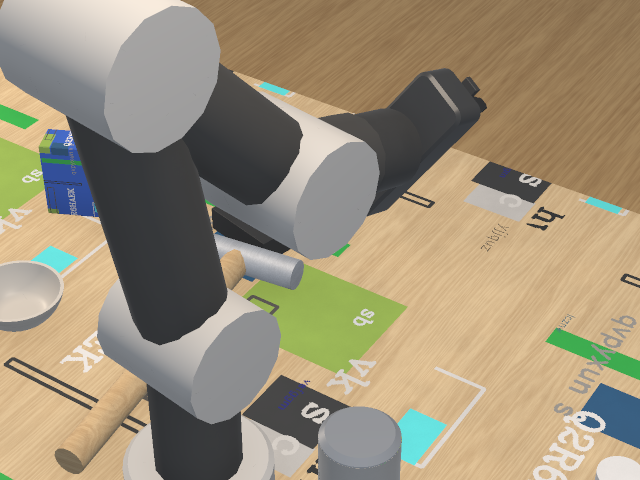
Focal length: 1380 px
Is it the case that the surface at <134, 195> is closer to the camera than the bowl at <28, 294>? yes
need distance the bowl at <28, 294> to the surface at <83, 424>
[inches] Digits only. 7.4
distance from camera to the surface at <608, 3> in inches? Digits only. 120.1
